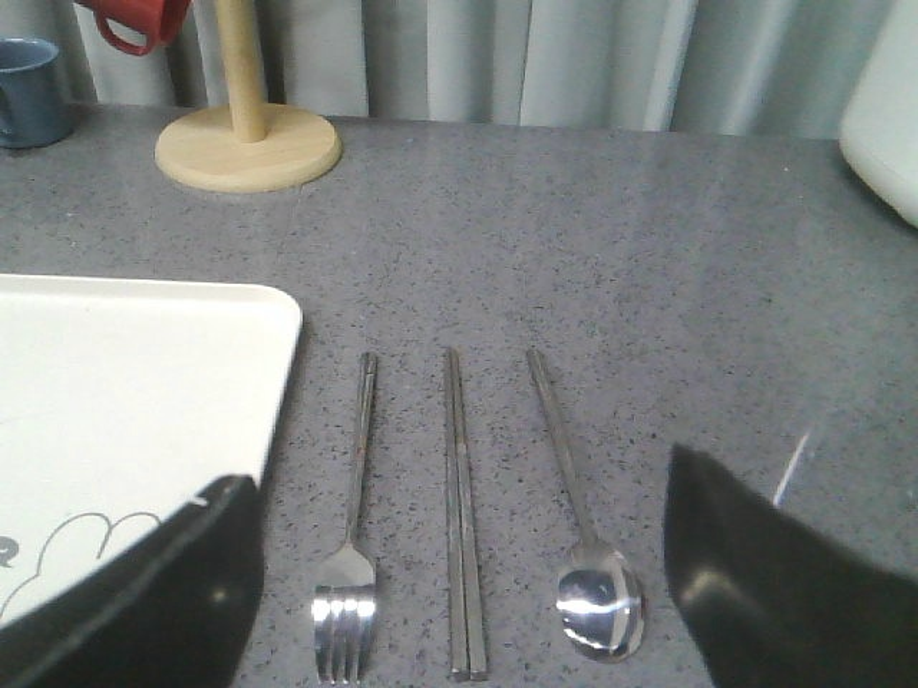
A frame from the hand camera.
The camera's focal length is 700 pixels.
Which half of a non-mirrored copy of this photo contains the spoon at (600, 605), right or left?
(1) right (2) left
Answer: (1) right
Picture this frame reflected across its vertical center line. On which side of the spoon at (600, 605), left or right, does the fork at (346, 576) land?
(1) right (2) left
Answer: (1) right
